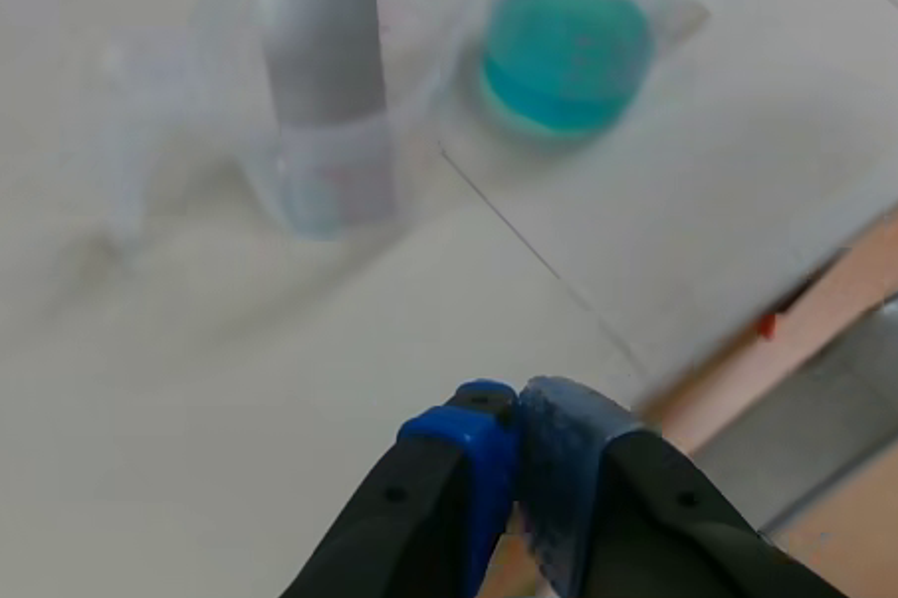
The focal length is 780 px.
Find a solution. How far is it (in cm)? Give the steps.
Location: (561, 58)
Endpoints: (485, 44), (642, 78)
Size in the image = sqrt((642 - 485)^2 + (78 - 44)^2) = 161 px
True size: about 7.1 cm
Distance from the camera = focal length * true size / size in the image = 780 * 7.1 / 161 = 34.4 cm
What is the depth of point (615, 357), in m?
0.31
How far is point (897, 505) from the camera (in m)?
0.56
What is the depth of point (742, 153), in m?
0.36
